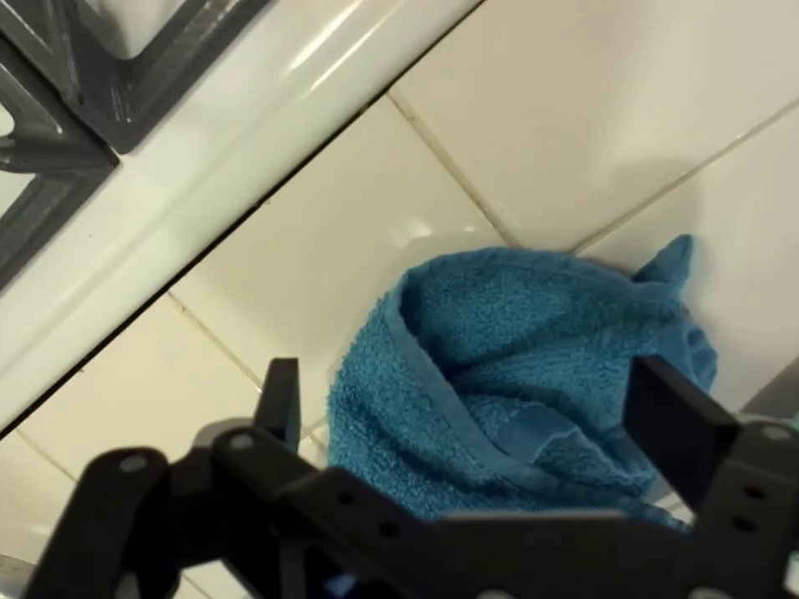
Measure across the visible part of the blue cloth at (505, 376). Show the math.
Actual span ≈ 12.3 cm
Edge pixels: (337, 374), (713, 379)
Apparent span = √((713 − 337)² + (379 − 374)²) = 376 px
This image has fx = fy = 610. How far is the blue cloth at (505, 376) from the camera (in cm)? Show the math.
Depth = focal length × actual span / apparent span = 610 × 12.3 / 376 = 20.0 cm
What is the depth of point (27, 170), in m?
0.204
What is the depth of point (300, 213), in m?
0.216
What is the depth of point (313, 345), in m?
0.236
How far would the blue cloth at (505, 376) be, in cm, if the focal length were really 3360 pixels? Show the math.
Depth = focal length × actual span / apparent span = 3360 × 12.3 / 376 = 109.9 cm
